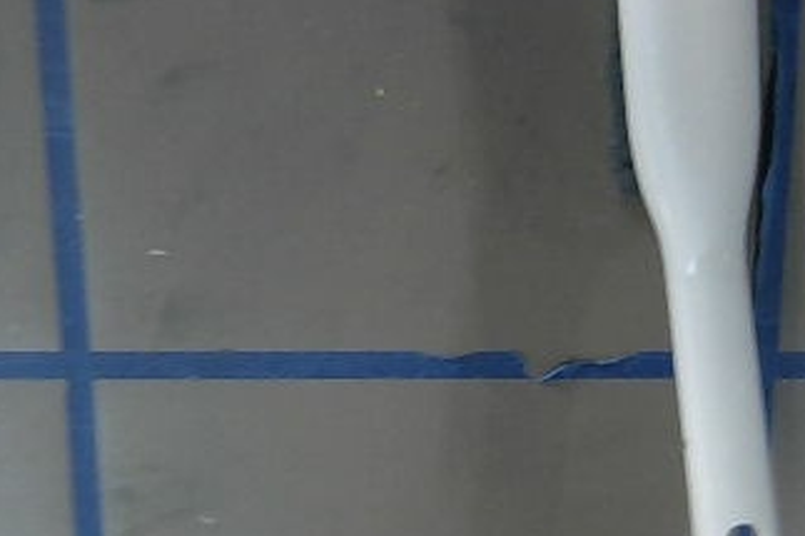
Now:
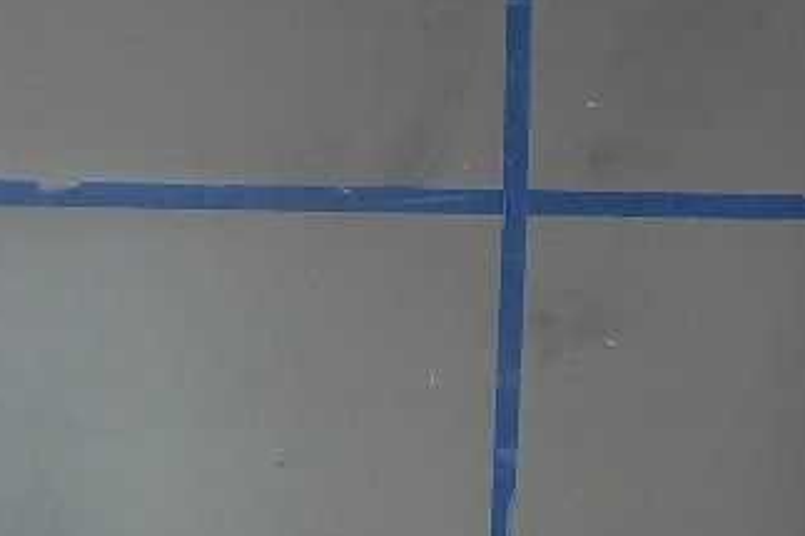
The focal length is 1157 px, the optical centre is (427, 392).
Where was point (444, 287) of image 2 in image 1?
[4, 464]
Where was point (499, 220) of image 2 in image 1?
[62, 386]
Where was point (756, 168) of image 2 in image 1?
[359, 321]
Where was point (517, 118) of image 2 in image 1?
[70, 270]
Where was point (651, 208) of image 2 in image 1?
[239, 369]
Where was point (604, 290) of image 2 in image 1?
[192, 462]
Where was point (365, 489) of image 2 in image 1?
out of view
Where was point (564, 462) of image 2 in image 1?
out of view
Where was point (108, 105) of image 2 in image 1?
out of view
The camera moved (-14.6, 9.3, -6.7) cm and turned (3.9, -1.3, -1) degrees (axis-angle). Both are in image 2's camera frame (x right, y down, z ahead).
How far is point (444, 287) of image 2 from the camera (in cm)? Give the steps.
In image 1: (4, 464)
Lens distortion: small
Without the rotation = (4, 464) rotated by (-3.9, 1.3, 1) degrees = (29, 535)
Shift in x = 29 − 444 = -415 px
Pixels from centre = 29 − 427 = -398 px
Depth = (focal length × move right − pixels from centre × move ahead) ÷ shift = (1157 × (-14.6) − (-398) × (-6.7)) ÷ (-415) = (-16892.2 − 2666.6) ÷ (-415) = -19558.8 ÷ (-415) = 47.1 cm
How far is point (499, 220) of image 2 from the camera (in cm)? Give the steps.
In image 1: (62, 386)
Lens distortion: small
Without the rotation = (62, 386) rotated by (-3.9, 1.3, 1) degrees = (90, 459)
Shift in x = 90 − 499 = -409 px
Pixels from centre = 90 − 427 = -337 px
Depth = (focal length × move right − pixels from centre × move ahead) ÷ shift = (1157 × (-14.6) − (-337) × (-6.7)) ÷ (-409) = (-16892.2 − 2257.9) ÷ (-409) = -19150.1 ÷ (-409) = 46.8 cm
